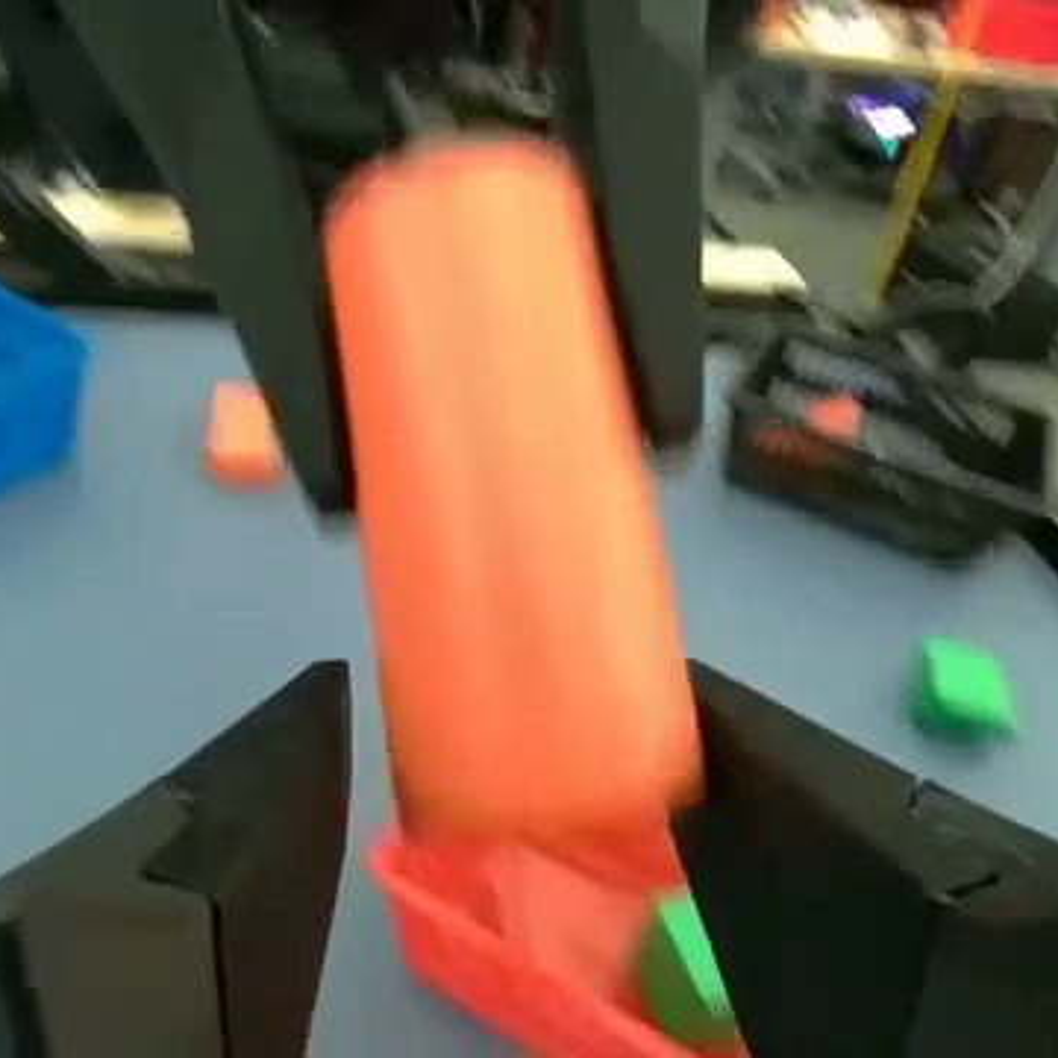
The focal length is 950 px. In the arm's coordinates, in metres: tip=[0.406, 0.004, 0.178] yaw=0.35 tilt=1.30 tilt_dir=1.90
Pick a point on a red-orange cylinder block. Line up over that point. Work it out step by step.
Red-orange cylinder block: pixel (512, 548)
Spot straight below the gripper: (499, 695)
Error right in the picture ≈ -0.004 m
Error up in the picture ≈ -0.008 m (as if seen from straight overhead; perspective puts the point's pixel above the landing spot)
Picture right, in the arm's axes = (cos(yaw), sin(yaw)) = (cos(0.35), sin(0.35)) = (0.939, 0.343)
Picture up, in the arm's axes = (-sin(yaw), cos(yaw)) = (-0.343, 0.939)
Move = error right * picture right + error up * picture up = -0.004 * (0.939, 0.343) + (-0.008) * (-0.343, 0.939) = (-0.001, -0.009) m
Goal = tip + move = (0.406, 0.004) + (-0.001, -0.009) = (0.405, -0.005) m
Distance to move = sqrt((-0.001)^2 + (-0.009)^2) = 0.009 m
Lined up before the move (within 0.02 m)? 0.009 < 0.02, so yes
